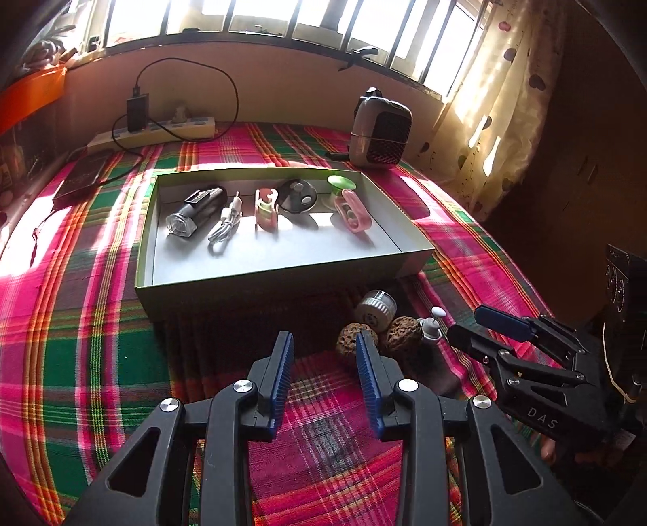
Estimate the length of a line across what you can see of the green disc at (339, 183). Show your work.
Actual size ≈ 3.4 cm
Endpoints: (327, 180), (356, 187)
Size in pixels = √((356 - 327)² + (187 - 180)²) = 30 px
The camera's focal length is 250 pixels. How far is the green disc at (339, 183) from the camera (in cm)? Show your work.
Distance = focal length · actual size / size in pixels = 250 · 3.4 / 30 = 28.3 cm
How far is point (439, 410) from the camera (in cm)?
6.3
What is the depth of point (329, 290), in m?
0.194
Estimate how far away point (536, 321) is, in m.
0.151
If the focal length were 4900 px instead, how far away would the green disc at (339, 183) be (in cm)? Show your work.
Distance = focal length · actual size / size in pixels = 4900 · 3.4 / 30 = 555.3 cm
